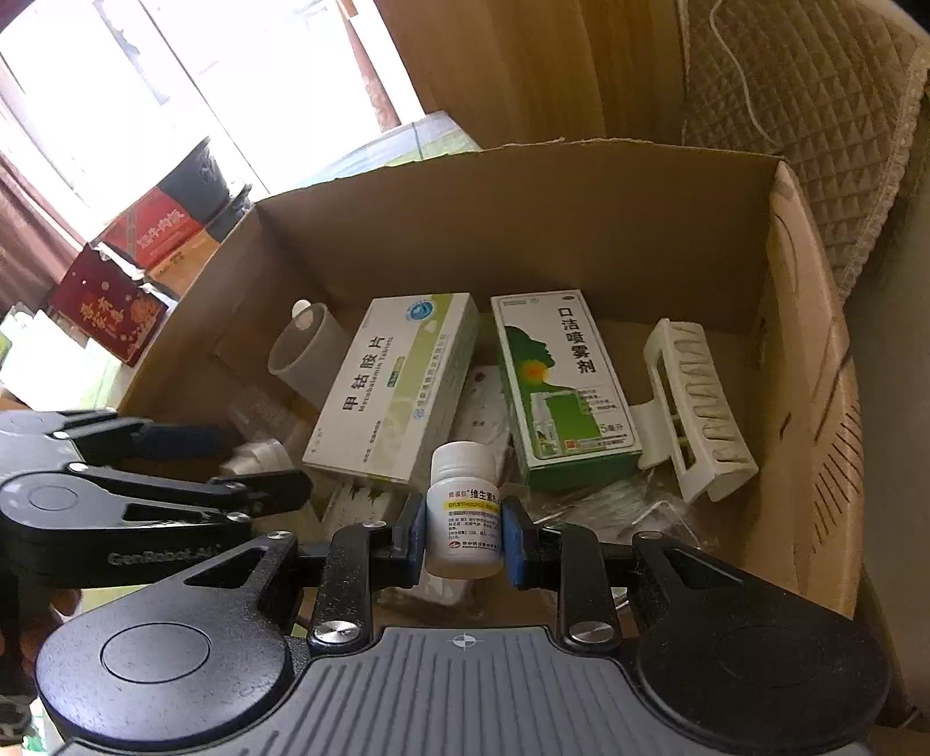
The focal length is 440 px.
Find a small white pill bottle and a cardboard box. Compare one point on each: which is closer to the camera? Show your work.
Small white pill bottle: pixel (463, 502), depth ≈ 12.7 cm
Cardboard box: pixel (576, 437), depth ≈ 19.5 cm
Compare the depths: 12.7 < 19.5
Closer: small white pill bottle
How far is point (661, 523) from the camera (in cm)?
17.6
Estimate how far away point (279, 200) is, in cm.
25.5
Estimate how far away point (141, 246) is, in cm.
38.5
